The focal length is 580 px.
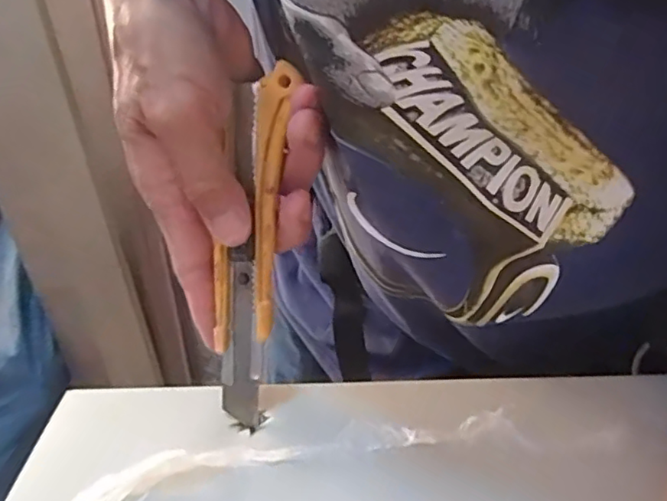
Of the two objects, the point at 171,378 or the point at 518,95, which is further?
the point at 171,378

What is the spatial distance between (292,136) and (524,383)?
165 millimetres

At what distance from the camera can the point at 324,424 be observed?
283 millimetres

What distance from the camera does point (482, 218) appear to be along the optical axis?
243 millimetres

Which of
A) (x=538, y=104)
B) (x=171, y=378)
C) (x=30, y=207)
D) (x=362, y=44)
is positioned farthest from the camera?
(x=171, y=378)

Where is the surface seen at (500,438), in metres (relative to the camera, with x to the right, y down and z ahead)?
(0.077, 0.086, 0.264)

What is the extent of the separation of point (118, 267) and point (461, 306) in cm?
103.2

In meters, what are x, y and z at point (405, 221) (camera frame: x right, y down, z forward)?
(0.032, -0.013, 0.252)

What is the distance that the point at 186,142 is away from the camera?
0.792 ft

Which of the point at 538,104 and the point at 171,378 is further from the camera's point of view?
the point at 171,378

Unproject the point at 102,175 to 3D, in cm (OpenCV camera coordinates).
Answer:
(-41.7, -13.9, 112.3)

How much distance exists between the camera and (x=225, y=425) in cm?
29.1

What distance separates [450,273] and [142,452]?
0.541 feet

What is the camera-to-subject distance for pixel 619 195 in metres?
0.195

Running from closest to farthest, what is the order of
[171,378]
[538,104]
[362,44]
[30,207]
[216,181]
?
[538,104]
[362,44]
[216,181]
[30,207]
[171,378]

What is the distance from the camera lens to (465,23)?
0.184 m

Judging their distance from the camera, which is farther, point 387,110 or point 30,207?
point 30,207

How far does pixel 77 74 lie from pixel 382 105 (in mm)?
967

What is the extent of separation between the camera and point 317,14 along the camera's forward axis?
0.203 m

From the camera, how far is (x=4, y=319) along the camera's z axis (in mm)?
1185

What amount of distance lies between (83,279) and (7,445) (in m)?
0.347

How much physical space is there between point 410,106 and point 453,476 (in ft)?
0.521

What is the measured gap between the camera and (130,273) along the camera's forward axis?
123.7 centimetres
